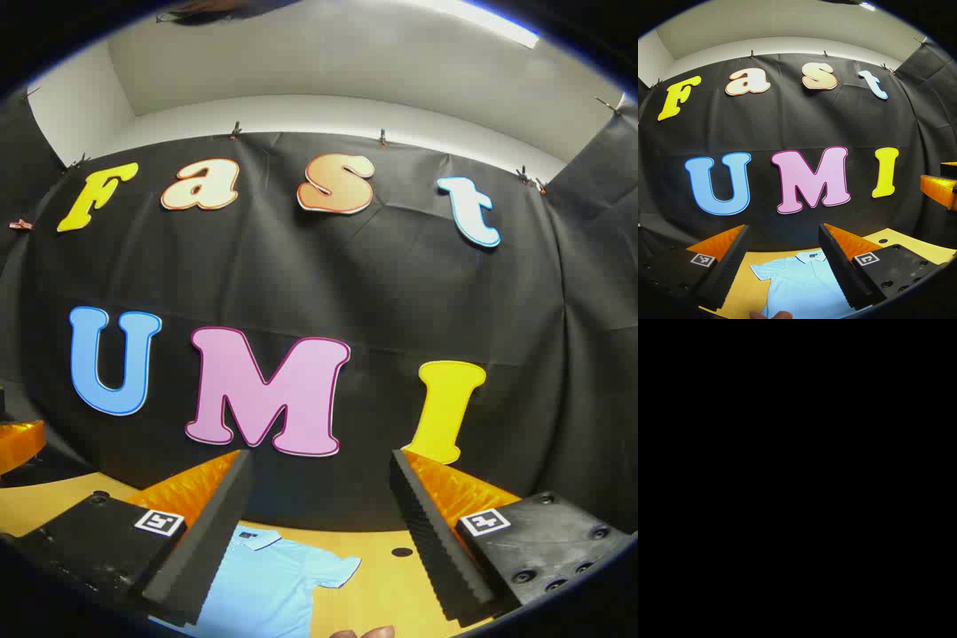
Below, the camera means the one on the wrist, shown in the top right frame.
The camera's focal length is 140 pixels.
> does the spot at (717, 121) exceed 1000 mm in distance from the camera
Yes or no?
no
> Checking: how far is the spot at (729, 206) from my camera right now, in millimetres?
In camera coordinates, the spot at (729, 206) has a depth of 558 mm.
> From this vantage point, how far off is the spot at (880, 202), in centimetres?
The range from the camera to the spot at (880, 202) is 66.4 cm.
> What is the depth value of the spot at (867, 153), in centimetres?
The z-distance from the camera to the spot at (867, 153) is 65.0 cm.
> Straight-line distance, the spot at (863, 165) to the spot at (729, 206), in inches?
The spot at (863, 165) and the spot at (729, 206) are 26.5 in apart.
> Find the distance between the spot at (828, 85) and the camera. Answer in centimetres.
Looking through the camera, the spot at (828, 85) is about 63.2 cm away.
